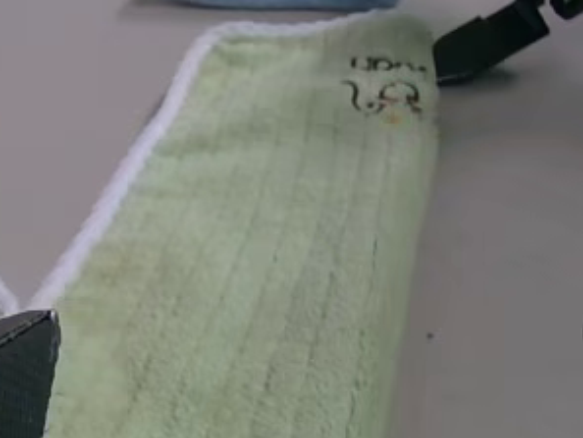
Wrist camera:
distance from the towel @ (256,383) to the point at (218,40)? Roughly is fine. Use a full sentence.
distance from the towel @ (256,383) to the point at (218,40) is roughly 24 centimeters
Depth order question: does the point at (152,164) come after the towel @ (256,383) going away from the camera?
yes
How far away does the point at (428,301) sit from the point where this was shot? Roughly is fine. Use a full sentence.
The point at (428,301) appears at a camera distance of 25 centimeters.
what's the real distance the point at (313,289) to the point at (220,158)
Roughly is fine. Use a full sentence.
The vector from the point at (313,289) to the point at (220,158) has a length of 9 centimeters.
what's the real distance the point at (279,283) to the point at (152,164)
Roughly is fine. Use a full sentence.
The segment joining the point at (279,283) and the point at (152,164) has a length of 9 centimeters.
